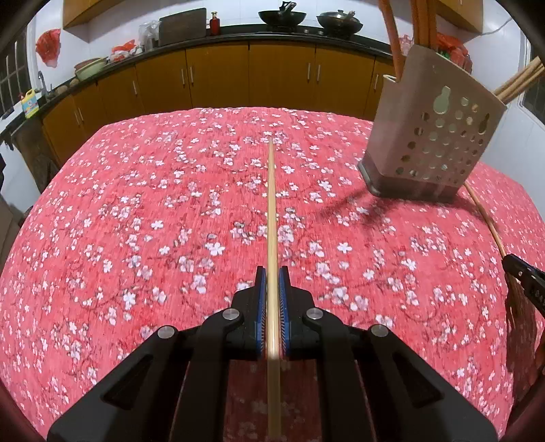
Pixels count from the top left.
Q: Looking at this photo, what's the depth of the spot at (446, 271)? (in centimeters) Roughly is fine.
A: 13 centimeters
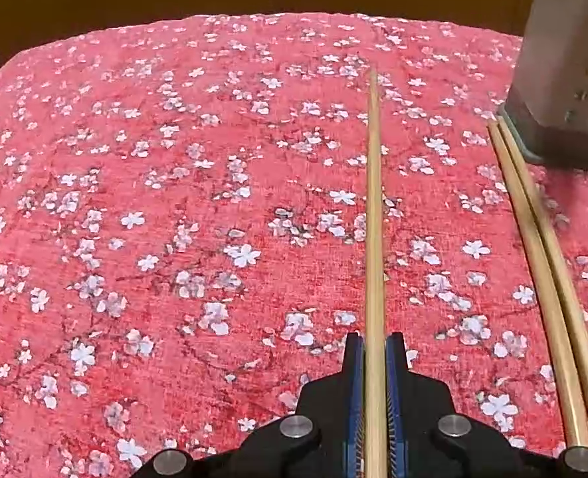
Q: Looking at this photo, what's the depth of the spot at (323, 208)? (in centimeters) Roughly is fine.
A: 17 centimeters
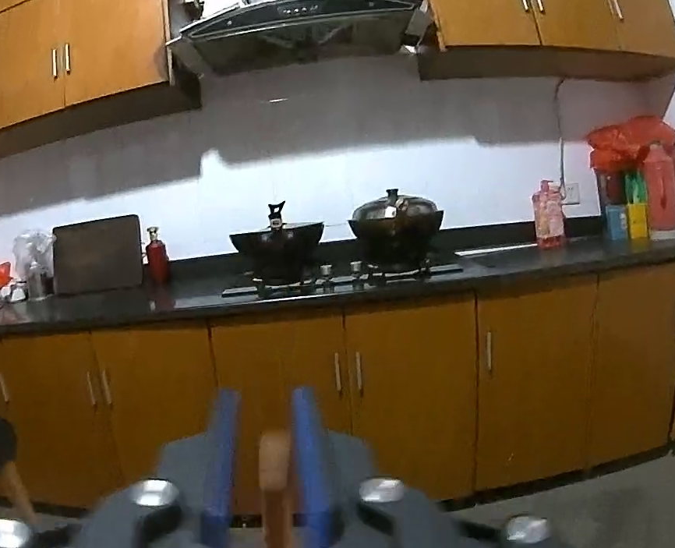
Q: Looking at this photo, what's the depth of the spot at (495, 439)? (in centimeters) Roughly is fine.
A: 136 centimeters
